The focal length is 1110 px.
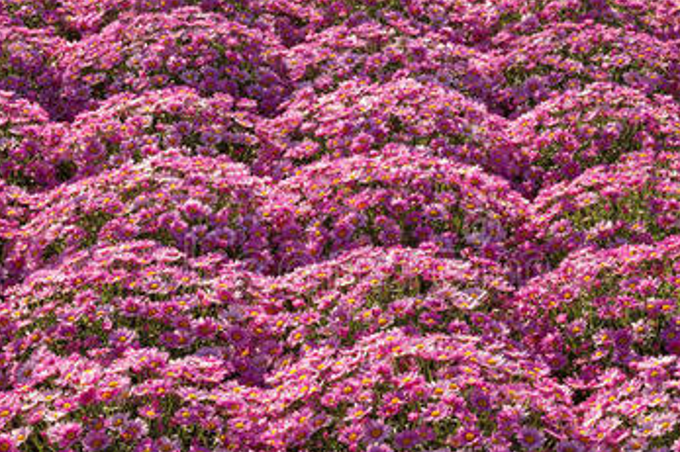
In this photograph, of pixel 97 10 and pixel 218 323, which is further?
pixel 97 10

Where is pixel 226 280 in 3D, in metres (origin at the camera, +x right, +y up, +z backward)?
(-0.83, -0.40, -8.20)

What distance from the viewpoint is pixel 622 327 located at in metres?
7.74

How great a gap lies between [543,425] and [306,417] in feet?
4.83

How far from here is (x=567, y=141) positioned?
10074 mm

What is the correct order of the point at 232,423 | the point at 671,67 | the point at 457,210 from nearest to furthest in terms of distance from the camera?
the point at 232,423 < the point at 457,210 < the point at 671,67

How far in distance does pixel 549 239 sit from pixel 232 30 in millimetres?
4634

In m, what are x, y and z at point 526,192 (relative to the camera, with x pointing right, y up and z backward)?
(1.68, 0.30, -9.97)

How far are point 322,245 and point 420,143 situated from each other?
1.73 metres

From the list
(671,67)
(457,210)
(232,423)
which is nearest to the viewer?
(232,423)

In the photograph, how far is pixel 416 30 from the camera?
1198 centimetres

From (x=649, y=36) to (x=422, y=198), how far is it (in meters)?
4.55

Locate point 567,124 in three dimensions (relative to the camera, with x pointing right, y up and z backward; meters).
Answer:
(2.12, 0.95, -10.31)

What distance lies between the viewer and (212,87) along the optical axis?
11219 millimetres

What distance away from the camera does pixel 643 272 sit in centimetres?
805

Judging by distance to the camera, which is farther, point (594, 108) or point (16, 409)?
point (594, 108)

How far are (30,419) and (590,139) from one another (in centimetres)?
561

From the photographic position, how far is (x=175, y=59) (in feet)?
37.1

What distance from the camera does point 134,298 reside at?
25.8 ft

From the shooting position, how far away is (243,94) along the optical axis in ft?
37.4

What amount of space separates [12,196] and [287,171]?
2377 millimetres

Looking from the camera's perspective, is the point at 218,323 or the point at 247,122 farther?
the point at 247,122

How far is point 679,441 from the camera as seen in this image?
6.48 meters
